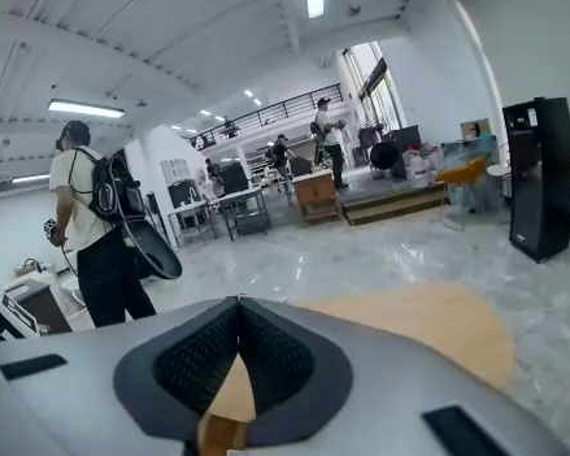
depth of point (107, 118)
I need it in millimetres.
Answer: 2339 millimetres
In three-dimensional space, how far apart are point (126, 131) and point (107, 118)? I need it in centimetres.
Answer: 80.7 centimetres
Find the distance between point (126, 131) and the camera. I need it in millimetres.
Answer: 3111 millimetres
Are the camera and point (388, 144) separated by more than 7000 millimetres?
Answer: no
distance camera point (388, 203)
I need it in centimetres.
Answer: 291.2 centimetres
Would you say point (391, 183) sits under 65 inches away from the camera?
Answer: no
